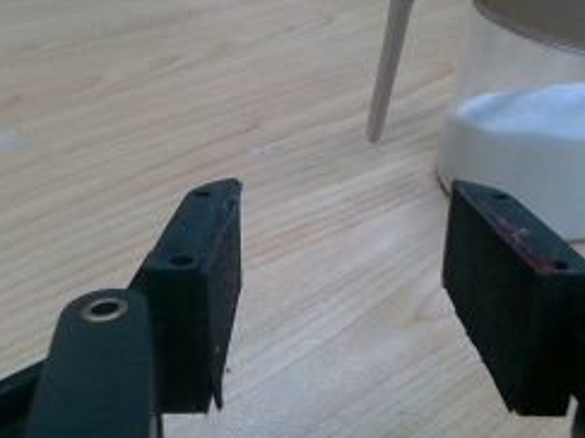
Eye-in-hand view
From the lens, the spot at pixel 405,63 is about 308 millimeters away.
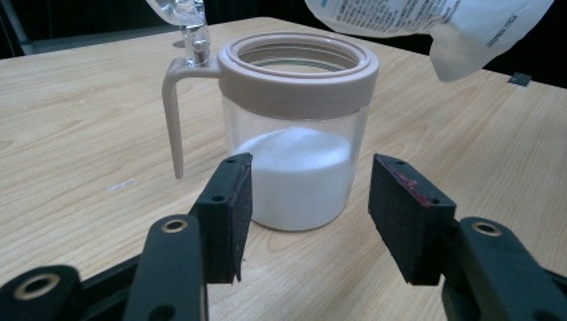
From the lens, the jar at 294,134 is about 132 millimeters away.
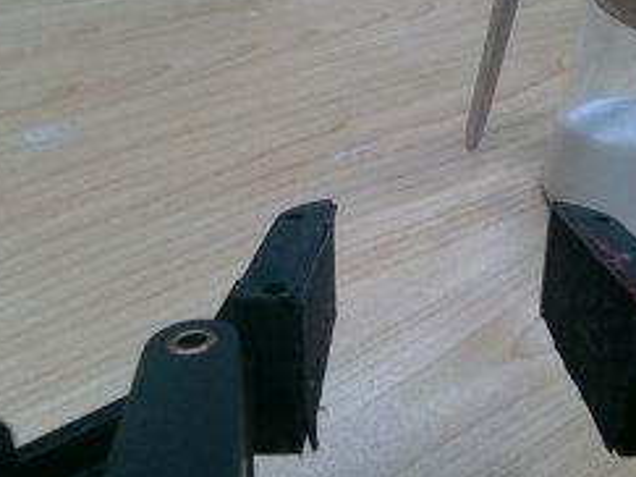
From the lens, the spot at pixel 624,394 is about 71 millimeters away.
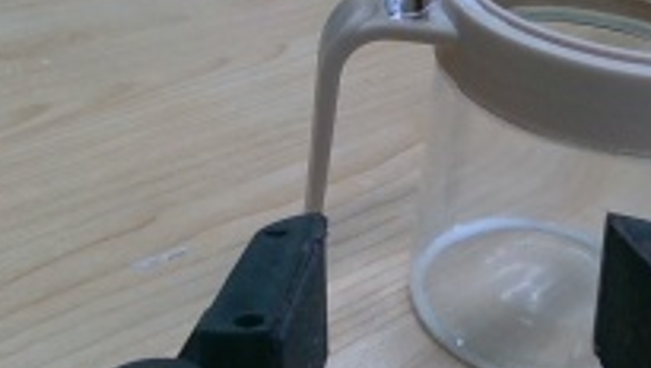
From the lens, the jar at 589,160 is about 136 millimeters away.
